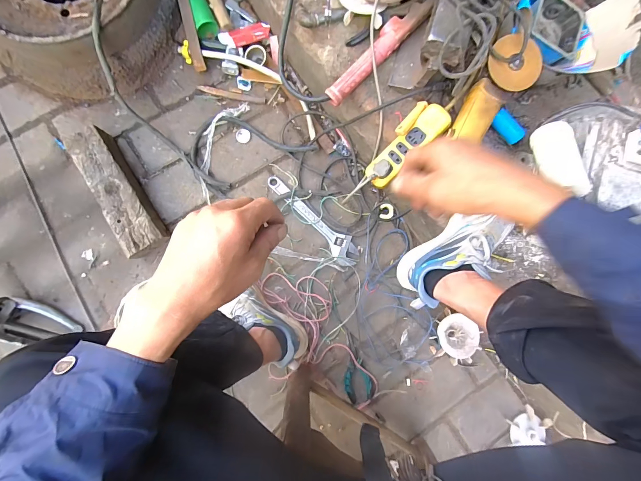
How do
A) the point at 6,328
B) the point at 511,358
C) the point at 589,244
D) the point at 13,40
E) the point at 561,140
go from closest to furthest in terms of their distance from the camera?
the point at 589,244, the point at 511,358, the point at 561,140, the point at 13,40, the point at 6,328

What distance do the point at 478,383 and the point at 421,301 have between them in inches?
15.29

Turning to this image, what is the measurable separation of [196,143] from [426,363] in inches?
31.16

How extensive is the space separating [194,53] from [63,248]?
0.565m

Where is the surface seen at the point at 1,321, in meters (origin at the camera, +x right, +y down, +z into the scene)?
(-0.680, 0.174, 0.658)

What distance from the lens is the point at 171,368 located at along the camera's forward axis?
0.886ft

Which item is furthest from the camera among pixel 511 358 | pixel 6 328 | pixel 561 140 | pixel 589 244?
pixel 6 328

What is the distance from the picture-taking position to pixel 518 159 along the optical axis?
2.103 ft

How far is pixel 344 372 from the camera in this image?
746 mm

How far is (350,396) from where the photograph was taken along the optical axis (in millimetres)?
731

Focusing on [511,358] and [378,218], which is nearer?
[511,358]

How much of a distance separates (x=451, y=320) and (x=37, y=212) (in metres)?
1.020

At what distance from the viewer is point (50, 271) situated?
0.714 meters

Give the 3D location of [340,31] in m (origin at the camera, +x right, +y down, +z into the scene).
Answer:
(0.042, -0.444, 0.657)

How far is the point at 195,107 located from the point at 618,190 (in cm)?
87.0

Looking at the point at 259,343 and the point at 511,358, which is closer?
the point at 511,358

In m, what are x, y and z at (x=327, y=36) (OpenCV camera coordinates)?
(0.015, -0.436, 0.660)

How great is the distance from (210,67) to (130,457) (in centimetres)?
84.0

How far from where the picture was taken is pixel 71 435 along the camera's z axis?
20.7 centimetres

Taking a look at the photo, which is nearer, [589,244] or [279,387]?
[589,244]

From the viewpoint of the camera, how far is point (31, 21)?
658 millimetres

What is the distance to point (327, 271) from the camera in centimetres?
76.0

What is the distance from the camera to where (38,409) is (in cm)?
21.2
